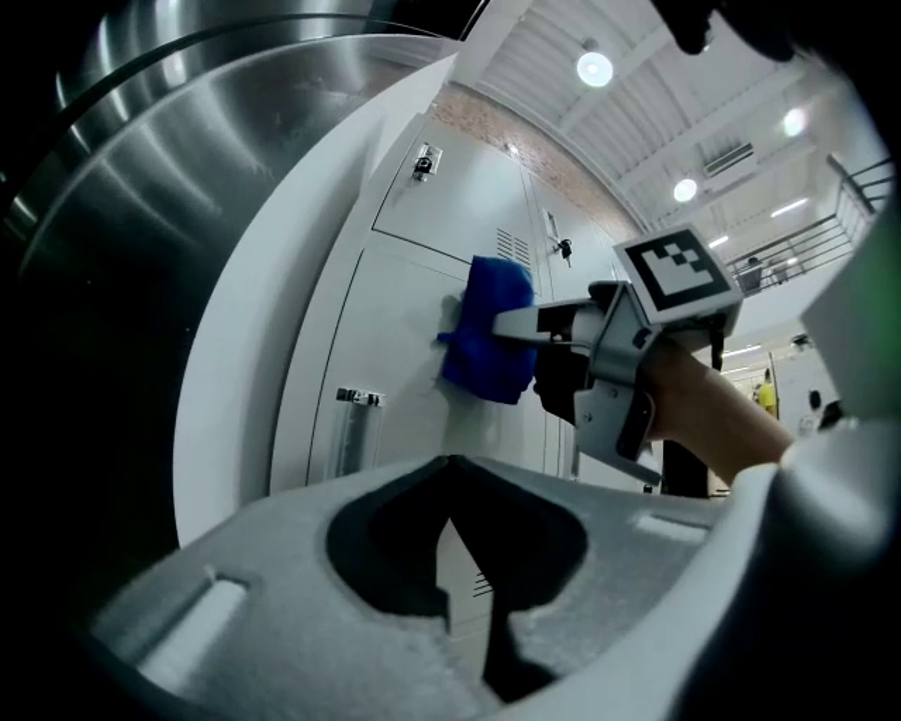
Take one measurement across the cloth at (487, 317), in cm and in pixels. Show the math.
Actual size ≈ 13.8 cm
Edge pixels: (487, 258), (487, 399)
Apparent size = 399 - 258 = 141 px
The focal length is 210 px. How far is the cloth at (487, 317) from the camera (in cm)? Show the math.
Depth = focal length · actual size / apparent size = 210 · 13.8 / 141 = 20.6 cm
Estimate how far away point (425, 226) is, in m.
0.247
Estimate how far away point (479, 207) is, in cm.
30.4
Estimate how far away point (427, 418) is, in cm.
19.5
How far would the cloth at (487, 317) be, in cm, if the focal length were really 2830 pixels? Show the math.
Depth = focal length · actual size / apparent size = 2830 · 13.8 / 141 = 277.0 cm
